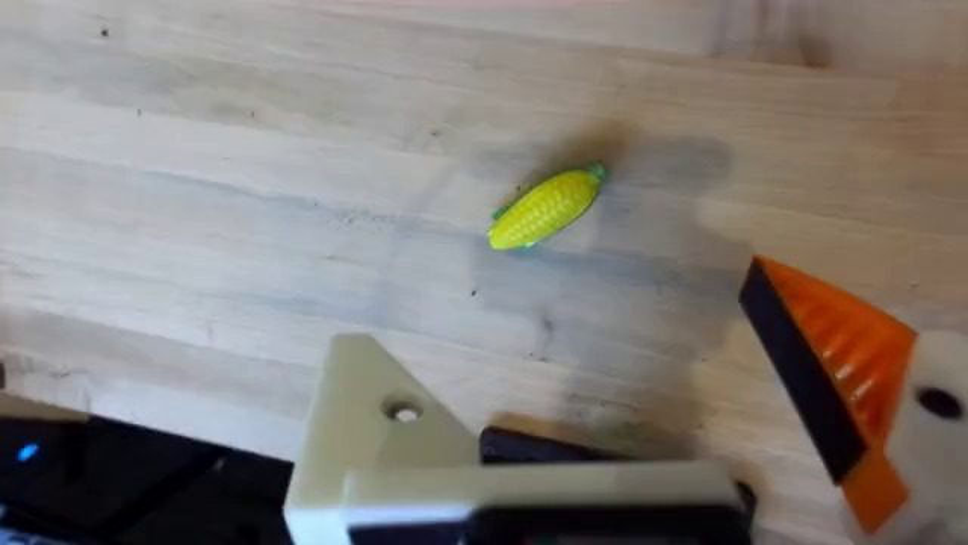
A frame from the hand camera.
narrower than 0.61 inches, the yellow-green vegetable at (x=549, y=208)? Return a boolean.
False
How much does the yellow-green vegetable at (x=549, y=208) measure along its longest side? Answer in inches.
I make the yellow-green vegetable at (x=549, y=208) about 4 inches.
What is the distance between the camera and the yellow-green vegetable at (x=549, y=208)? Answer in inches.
Maybe 14 inches.
